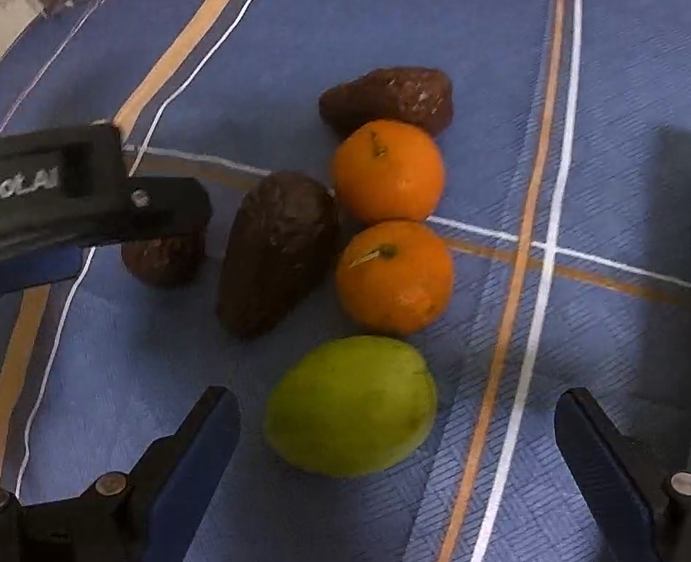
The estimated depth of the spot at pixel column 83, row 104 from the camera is 261 millimeters.
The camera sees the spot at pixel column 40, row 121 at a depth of 274 millimeters.
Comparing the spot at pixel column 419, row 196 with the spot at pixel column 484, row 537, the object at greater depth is the spot at pixel column 419, row 196.
